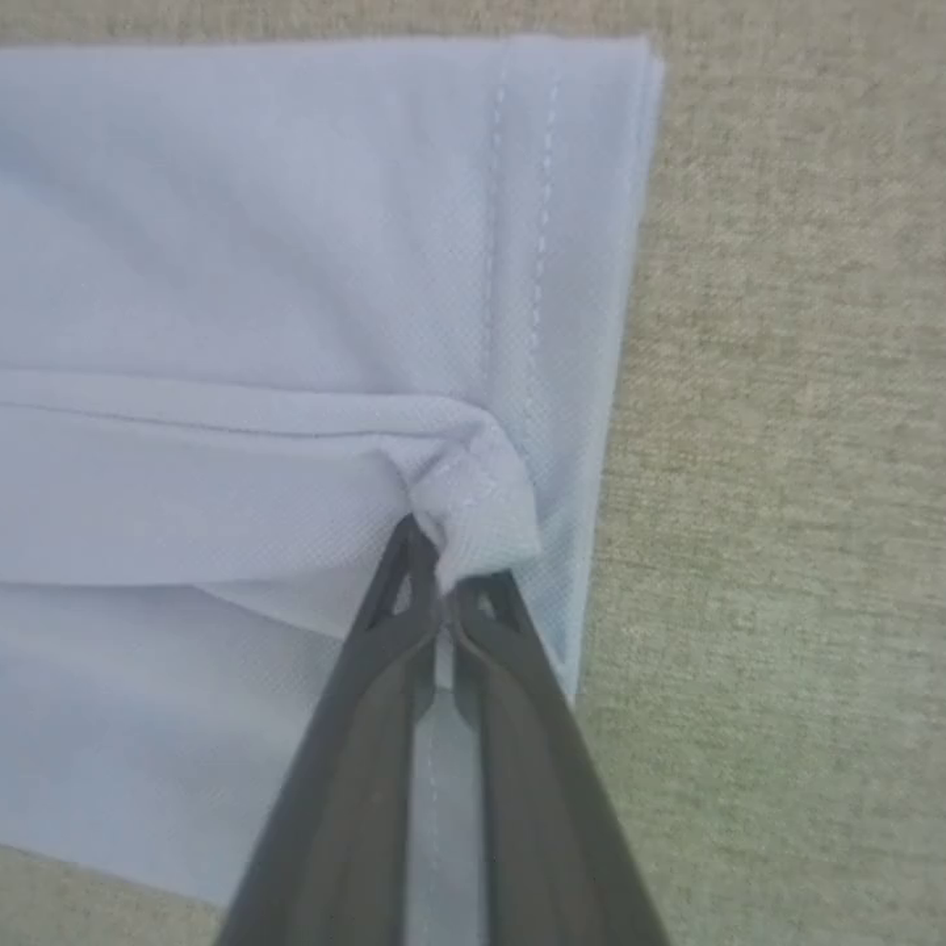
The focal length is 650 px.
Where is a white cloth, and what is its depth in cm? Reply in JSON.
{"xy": [65, 323], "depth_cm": 10.9}
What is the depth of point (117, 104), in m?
0.099
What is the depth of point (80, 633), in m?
0.119
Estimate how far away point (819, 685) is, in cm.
9.5
